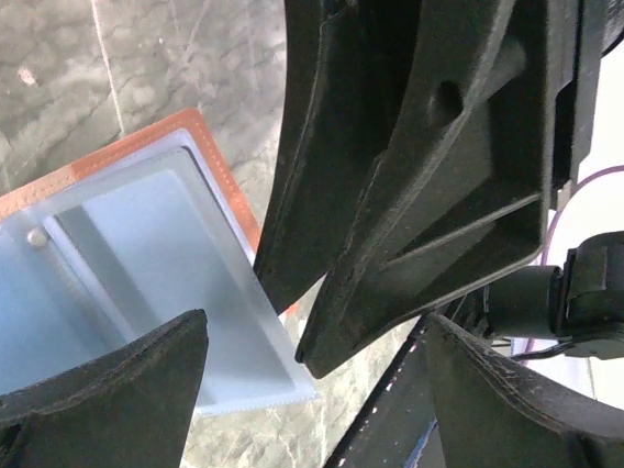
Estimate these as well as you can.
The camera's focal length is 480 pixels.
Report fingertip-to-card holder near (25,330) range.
about 87 mm
